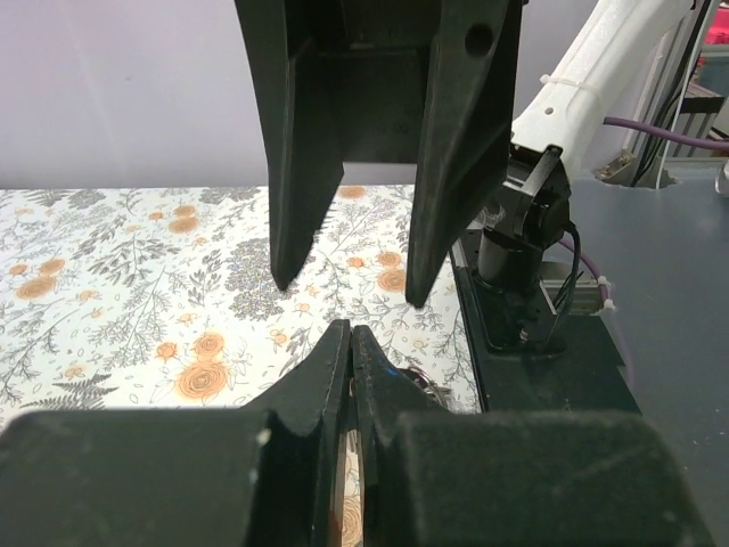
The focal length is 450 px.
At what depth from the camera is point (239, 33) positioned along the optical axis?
585 millimetres

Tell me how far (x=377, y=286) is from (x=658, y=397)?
26.9 cm

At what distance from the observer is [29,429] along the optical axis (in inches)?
1.30

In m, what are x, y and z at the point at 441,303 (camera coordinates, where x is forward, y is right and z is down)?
(0.455, 0.087, 0.026)

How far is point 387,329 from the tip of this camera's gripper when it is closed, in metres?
0.283

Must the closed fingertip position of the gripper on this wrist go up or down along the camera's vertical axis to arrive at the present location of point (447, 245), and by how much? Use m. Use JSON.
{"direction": "up", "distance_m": 0.029}

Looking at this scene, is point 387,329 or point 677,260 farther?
point 677,260

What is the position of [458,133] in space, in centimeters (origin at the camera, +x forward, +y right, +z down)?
(13.3, 3.1, -4.3)

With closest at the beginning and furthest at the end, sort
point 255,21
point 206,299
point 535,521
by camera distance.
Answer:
point 535,521 < point 255,21 < point 206,299

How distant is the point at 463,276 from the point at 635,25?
0.868 ft

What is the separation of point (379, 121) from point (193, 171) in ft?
1.949

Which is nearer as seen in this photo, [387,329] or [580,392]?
[580,392]

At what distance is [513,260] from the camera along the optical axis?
42.6cm

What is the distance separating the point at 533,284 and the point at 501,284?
3.4 cm

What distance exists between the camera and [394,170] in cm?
68.1

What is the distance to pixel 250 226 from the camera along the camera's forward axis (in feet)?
1.938

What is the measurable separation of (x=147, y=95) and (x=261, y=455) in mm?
727

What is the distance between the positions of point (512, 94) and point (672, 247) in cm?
48.4

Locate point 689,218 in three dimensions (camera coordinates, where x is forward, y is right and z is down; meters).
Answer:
(0.569, 0.431, -0.077)

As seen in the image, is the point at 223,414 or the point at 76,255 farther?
the point at 76,255

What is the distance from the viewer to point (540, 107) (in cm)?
38.1

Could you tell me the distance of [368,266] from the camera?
0.511 m

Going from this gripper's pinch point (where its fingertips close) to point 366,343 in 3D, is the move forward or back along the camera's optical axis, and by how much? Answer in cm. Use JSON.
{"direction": "back", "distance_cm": 3.0}

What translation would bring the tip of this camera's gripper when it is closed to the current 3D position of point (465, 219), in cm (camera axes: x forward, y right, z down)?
(1.6, 4.2, -3.9)

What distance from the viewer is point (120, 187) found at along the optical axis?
0.724 m

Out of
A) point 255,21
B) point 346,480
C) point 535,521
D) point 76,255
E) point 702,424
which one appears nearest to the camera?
point 535,521

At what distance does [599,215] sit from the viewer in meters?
0.583
